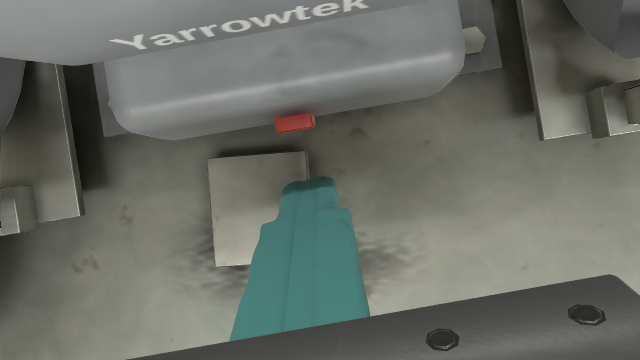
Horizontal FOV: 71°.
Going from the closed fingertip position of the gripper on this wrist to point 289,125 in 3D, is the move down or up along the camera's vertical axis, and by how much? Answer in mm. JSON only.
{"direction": "up", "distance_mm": 34}

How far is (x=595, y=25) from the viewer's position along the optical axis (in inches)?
6.24

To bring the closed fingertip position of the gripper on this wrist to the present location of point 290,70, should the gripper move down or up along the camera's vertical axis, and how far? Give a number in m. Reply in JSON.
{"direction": "up", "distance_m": 0.054}

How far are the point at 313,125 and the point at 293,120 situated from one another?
0.020 meters

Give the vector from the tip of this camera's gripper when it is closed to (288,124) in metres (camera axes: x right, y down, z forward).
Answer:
(-0.011, -0.034, 0.004)

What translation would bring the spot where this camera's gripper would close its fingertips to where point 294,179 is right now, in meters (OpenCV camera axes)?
(-0.010, -0.011, 0.035)

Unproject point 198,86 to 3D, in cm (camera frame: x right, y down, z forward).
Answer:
(-4.8, -3.7, 17.8)

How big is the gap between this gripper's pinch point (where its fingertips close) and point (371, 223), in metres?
0.057

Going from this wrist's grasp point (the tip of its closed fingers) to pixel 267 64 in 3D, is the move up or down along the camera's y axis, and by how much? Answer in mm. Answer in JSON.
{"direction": "up", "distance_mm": 56}

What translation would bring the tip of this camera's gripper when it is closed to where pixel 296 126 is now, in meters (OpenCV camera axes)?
(-0.007, -0.033, 0.004)

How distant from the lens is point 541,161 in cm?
22.7

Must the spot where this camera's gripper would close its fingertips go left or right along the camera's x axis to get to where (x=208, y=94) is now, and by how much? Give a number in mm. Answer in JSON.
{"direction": "left", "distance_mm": 42}

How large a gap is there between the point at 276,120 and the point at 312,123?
15mm

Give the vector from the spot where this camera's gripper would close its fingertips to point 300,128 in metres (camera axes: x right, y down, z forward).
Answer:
(-0.006, -0.033, 0.004)

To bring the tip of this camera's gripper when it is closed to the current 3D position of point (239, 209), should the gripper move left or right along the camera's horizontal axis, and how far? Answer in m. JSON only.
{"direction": "left", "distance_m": 0.037}

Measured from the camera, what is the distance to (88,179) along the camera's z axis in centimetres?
24.1

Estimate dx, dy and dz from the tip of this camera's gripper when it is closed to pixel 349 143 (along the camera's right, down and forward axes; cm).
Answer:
(1.8, -3.0, 4.8)

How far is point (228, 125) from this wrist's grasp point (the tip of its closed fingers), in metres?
0.056

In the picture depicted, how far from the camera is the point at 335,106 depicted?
0.199 metres
